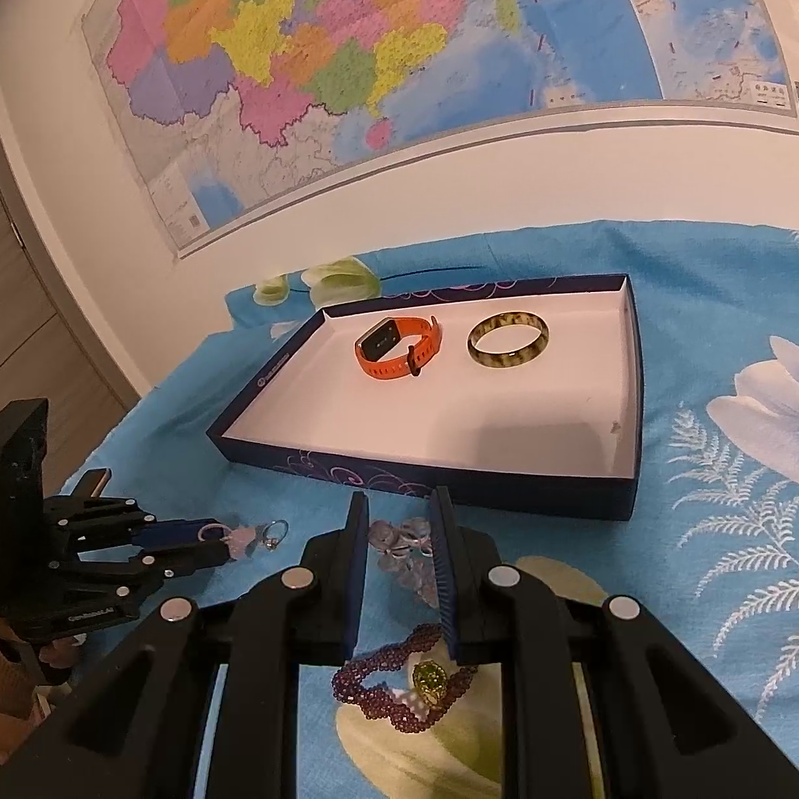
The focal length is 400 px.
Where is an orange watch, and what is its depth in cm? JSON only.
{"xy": [385, 335], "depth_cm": 33.6}
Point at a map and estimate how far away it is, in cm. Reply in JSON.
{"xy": [248, 78], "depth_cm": 33.5}
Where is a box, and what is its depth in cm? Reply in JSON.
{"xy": [547, 435], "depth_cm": 21.1}
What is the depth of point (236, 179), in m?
0.460
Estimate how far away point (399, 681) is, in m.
0.138
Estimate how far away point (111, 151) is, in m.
0.516
